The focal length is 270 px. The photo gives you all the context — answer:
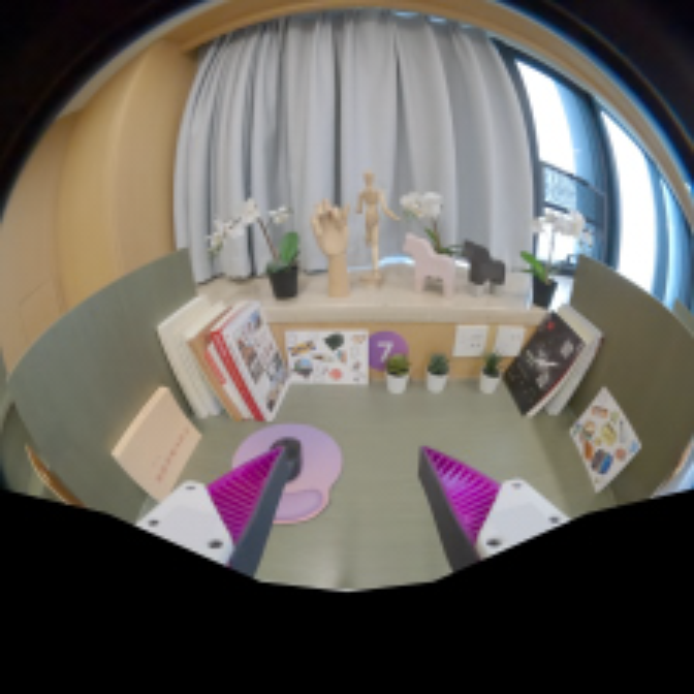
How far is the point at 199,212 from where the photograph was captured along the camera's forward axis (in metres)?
0.810

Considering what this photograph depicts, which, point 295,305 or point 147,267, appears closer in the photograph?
point 147,267

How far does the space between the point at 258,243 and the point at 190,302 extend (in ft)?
1.227

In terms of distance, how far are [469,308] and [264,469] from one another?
0.616 metres

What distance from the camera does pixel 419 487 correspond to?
0.442 meters

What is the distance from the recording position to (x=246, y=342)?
564 mm

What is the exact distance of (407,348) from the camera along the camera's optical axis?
0.681 meters

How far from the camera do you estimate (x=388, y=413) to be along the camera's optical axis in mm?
620

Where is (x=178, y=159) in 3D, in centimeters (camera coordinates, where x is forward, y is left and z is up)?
(68.0, 64.9, 71.5)

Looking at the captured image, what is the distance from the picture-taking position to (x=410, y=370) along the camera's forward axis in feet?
2.332

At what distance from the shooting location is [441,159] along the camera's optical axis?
2.360ft

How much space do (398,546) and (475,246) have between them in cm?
67.8

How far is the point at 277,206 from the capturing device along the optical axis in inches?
34.94

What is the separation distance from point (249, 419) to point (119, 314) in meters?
0.395

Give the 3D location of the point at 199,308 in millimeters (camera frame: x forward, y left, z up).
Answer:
(611, 374, 96)

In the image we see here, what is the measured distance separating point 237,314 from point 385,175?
696mm

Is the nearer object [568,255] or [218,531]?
[218,531]

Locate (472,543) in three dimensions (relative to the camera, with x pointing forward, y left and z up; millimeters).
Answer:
(63, -41, -65)

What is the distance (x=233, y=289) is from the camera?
0.843 m

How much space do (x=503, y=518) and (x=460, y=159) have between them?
1.057 metres

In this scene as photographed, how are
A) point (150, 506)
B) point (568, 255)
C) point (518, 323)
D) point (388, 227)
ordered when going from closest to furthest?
1. point (150, 506)
2. point (518, 323)
3. point (388, 227)
4. point (568, 255)

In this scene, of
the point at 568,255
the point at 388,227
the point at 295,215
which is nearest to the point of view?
the point at 295,215

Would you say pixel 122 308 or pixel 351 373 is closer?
pixel 122 308
